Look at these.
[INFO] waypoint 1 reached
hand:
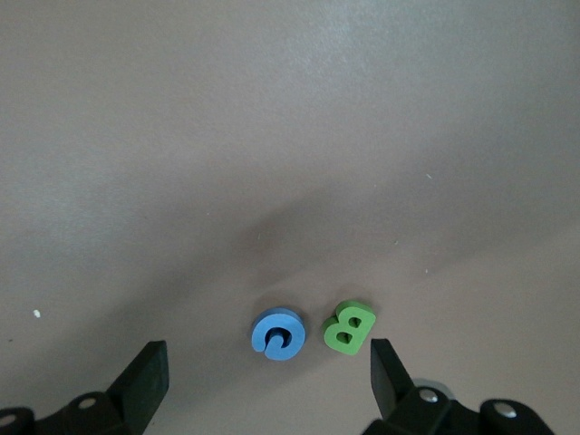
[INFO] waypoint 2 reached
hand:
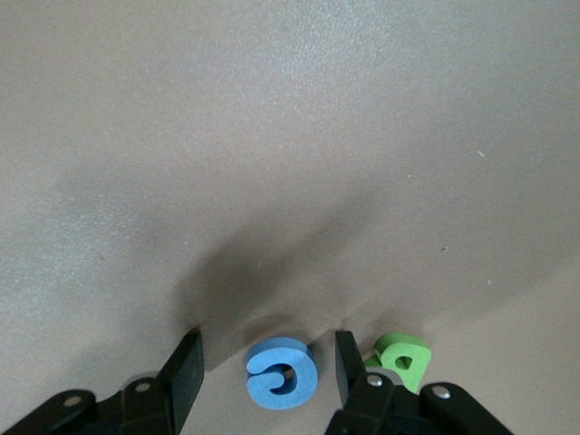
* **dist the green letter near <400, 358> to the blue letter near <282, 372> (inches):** 2
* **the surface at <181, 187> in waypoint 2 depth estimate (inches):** 5
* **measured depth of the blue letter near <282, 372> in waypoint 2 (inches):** 6
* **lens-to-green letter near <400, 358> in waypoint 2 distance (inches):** 6
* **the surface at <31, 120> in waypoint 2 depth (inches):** 5
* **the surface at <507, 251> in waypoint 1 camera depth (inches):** 8
